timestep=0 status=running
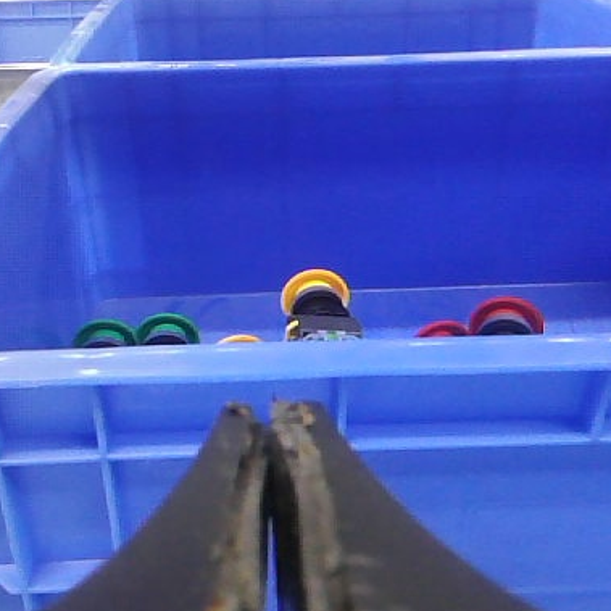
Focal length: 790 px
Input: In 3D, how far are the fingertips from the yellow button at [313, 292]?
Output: Approximately 12.5 in
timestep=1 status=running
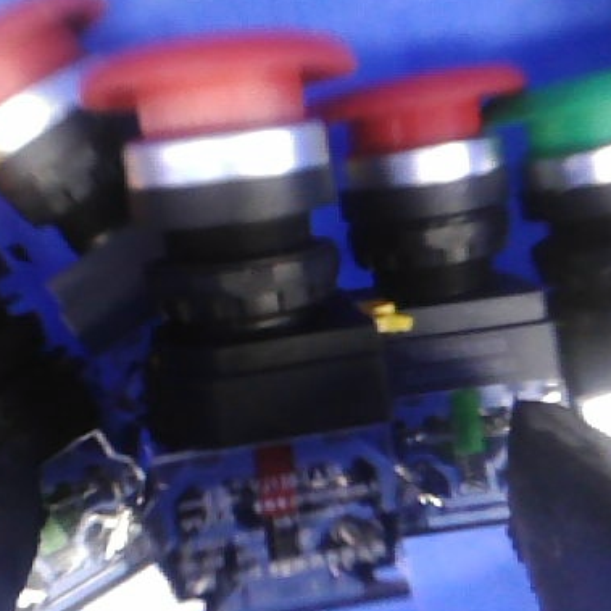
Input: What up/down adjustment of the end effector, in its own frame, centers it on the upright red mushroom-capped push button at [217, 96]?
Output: Up by 2.3 in
